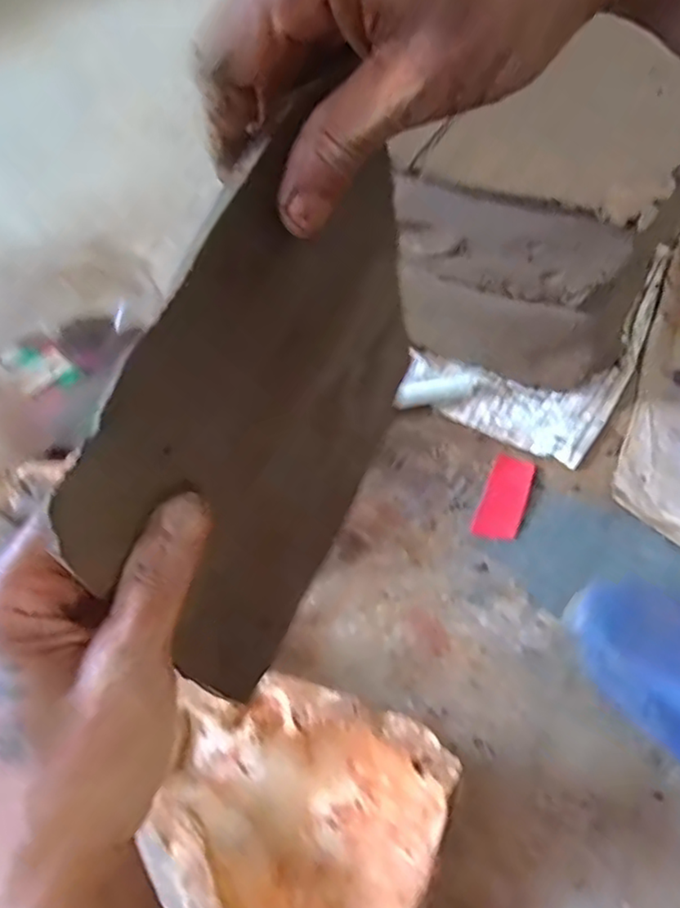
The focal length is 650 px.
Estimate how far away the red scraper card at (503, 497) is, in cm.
70.0
